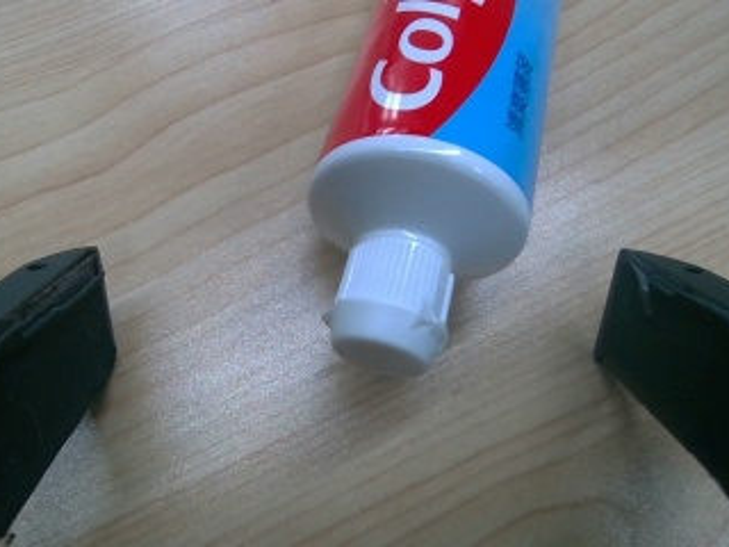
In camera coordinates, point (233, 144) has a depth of 11.4 cm.
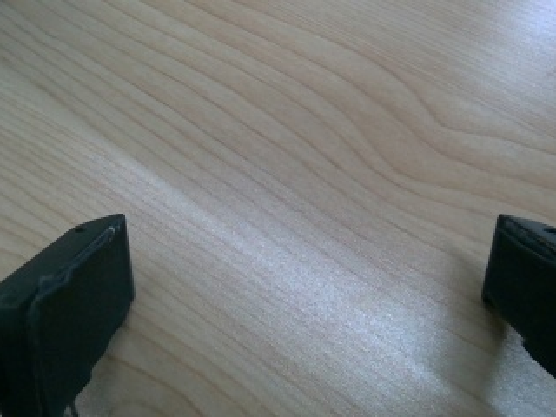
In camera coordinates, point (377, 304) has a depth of 9.8 cm.
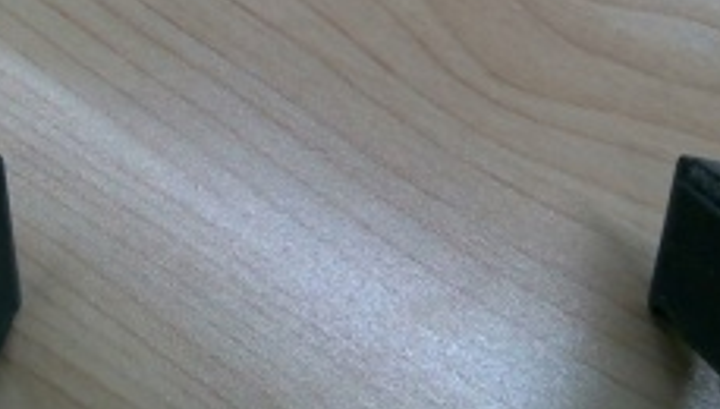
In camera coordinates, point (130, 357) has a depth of 9.4 cm.
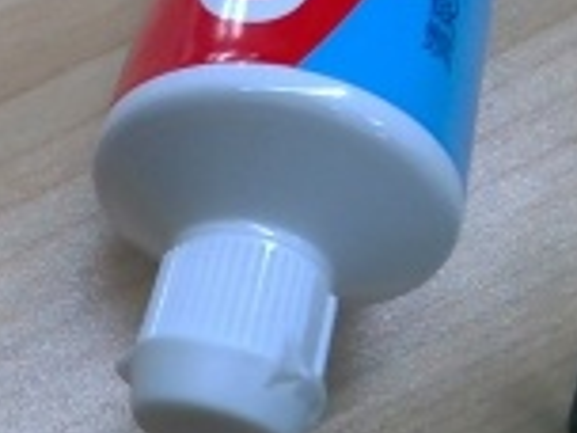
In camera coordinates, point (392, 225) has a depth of 8.0 cm.
